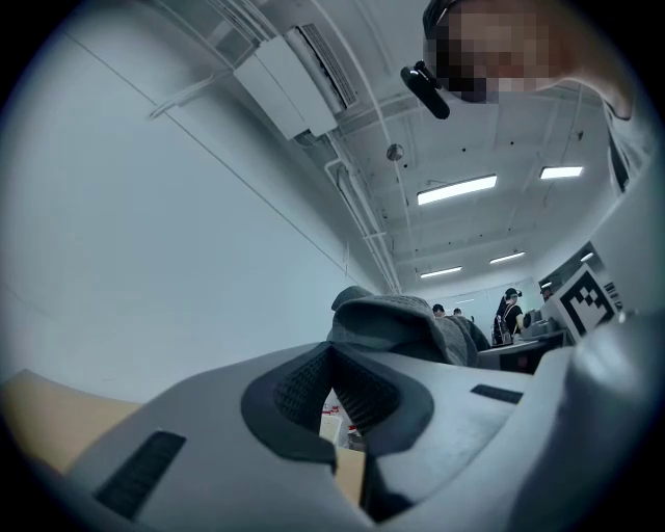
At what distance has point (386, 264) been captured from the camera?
3.706 metres

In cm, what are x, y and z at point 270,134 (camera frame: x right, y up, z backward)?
(-67.6, 146.4, -138.5)

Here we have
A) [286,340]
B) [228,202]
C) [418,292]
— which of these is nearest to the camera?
[228,202]

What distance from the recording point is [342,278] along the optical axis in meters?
2.367

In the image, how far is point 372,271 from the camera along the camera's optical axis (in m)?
4.209

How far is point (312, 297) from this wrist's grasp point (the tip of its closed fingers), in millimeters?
1497

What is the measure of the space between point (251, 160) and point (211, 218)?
71.1 cm

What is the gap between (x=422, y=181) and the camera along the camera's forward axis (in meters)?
2.593

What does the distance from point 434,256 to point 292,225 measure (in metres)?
4.840

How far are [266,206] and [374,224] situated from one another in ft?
5.620

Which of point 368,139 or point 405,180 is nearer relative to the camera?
point 368,139

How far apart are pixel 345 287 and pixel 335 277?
365 millimetres

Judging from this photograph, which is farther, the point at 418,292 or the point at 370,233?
the point at 418,292

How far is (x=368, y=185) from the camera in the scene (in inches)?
89.37

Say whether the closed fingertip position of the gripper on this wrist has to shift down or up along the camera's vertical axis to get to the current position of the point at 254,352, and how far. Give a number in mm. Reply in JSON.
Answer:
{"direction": "down", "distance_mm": 495}

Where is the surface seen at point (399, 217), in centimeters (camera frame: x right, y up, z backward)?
(171.9, 121.7, -369.5)

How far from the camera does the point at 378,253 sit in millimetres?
3171

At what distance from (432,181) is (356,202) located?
4.891 feet

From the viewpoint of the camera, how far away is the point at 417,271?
18.298 feet

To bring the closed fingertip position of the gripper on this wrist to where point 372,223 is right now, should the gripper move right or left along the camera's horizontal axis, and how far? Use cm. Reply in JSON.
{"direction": "right", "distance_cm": 63.8}

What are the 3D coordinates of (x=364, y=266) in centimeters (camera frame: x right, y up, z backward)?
(76.5, -1.8, -361.8)

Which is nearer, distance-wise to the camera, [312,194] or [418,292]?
[312,194]

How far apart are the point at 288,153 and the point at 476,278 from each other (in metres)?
6.789

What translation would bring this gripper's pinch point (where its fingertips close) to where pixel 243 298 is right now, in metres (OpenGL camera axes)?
(-0.552, -0.152, -0.782)

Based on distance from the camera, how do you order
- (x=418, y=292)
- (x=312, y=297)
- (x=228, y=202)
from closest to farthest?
(x=228, y=202) → (x=312, y=297) → (x=418, y=292)

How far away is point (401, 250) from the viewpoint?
193.35 inches

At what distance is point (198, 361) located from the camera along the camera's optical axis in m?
0.562
